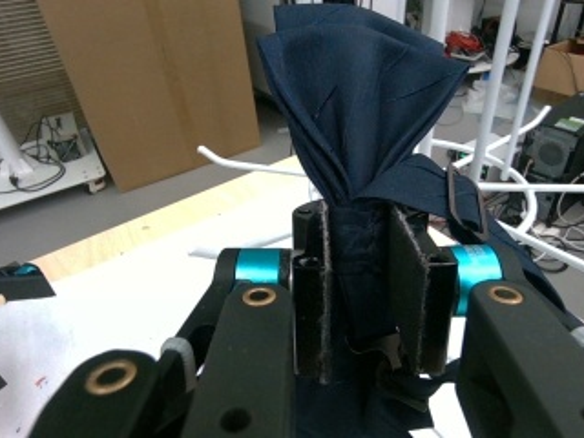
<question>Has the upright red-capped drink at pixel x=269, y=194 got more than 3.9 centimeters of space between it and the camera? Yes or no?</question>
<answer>Not in view</answer>
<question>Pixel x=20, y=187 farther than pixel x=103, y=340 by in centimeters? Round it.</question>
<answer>~149 centimeters</answer>
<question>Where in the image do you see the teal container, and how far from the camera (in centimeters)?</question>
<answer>Teal container not visible</answer>
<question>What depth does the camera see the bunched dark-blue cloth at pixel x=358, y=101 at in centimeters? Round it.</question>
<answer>~10 centimeters</answer>
